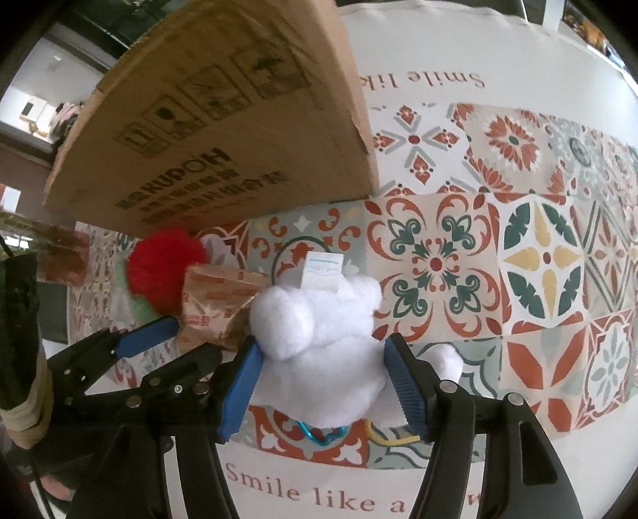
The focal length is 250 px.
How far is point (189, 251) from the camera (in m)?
0.173
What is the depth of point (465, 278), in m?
0.140
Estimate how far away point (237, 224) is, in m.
0.198
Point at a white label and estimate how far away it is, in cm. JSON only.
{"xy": [323, 272], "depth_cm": 11.5}
